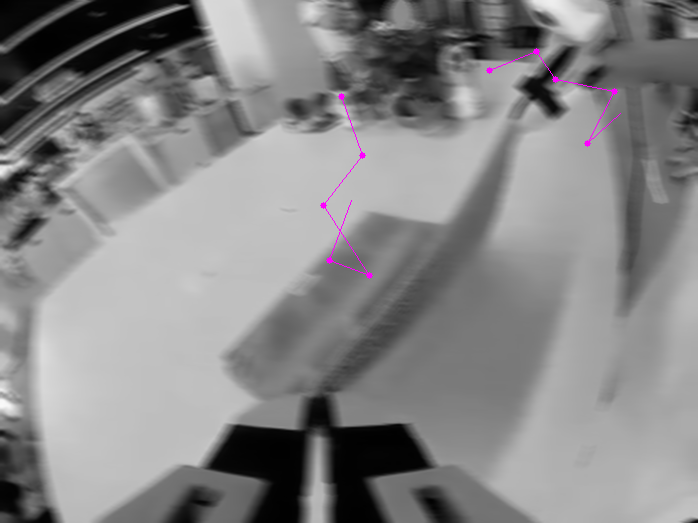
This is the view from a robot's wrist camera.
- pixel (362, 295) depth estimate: 39.4 centimeters
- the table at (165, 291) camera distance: 51.4 centimeters
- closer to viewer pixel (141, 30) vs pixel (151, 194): pixel (151, 194)
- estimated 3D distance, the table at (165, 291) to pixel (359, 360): 52.1 centimeters
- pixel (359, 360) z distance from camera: 12.7 centimeters
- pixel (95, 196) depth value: 92.9 centimeters
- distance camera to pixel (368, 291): 39.7 centimeters
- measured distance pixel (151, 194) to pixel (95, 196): 25.6 centimeters
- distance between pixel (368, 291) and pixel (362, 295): 1.0 centimeters
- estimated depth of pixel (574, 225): 39.2 centimeters
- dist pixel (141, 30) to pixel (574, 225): 720.0 centimeters
